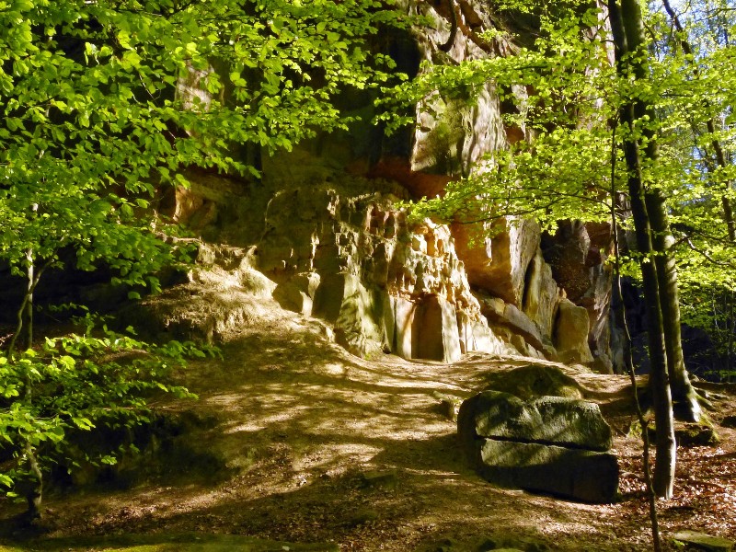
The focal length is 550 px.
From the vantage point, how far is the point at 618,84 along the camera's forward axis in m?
7.83

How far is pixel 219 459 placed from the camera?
850 centimetres

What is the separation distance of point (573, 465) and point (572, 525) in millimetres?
1344

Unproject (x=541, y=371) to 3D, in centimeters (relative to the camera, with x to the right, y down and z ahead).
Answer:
(370, 203, 1165)

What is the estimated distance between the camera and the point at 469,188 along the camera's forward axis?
32.2ft

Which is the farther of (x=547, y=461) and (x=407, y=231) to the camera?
(x=407, y=231)

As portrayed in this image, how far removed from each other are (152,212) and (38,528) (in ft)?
30.4

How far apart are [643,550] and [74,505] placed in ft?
24.4

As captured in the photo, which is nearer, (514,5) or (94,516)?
(94,516)

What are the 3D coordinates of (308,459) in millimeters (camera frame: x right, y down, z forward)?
(-930, 2877, 8562)

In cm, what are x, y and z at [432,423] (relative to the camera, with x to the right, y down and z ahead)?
(122, 278, 1027)

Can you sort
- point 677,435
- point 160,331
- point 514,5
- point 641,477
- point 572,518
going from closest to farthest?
point 572,518, point 641,477, point 677,435, point 160,331, point 514,5

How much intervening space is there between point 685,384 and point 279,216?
36.4 feet

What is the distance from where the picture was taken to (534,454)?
8156mm

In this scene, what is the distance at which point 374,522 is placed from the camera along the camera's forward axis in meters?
6.57

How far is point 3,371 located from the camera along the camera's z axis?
12.7ft

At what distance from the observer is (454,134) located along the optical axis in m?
18.9

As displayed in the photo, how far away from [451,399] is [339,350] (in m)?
3.21

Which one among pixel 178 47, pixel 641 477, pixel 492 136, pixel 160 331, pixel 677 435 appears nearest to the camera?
pixel 178 47

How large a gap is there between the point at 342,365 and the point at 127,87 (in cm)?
890

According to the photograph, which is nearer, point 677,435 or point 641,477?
point 641,477

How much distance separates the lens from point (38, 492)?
7.18 meters

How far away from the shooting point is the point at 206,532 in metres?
6.56
